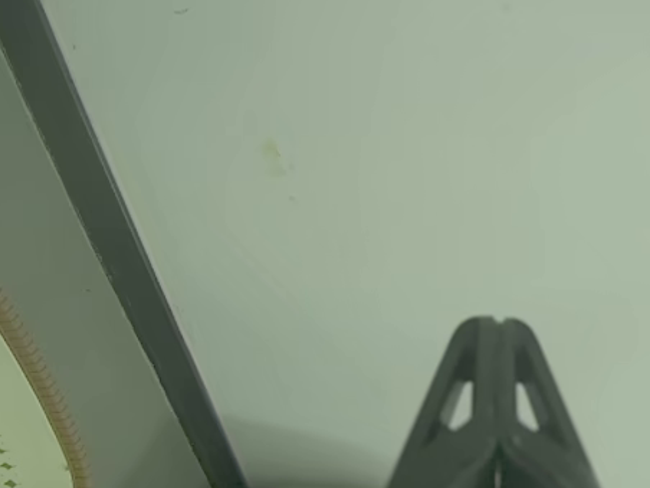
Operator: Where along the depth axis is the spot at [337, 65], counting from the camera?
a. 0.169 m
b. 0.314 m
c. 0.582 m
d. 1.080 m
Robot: c
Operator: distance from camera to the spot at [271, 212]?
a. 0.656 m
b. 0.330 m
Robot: a
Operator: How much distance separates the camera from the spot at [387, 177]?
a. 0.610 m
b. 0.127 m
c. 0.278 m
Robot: a
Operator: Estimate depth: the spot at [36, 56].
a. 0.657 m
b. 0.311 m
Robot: a
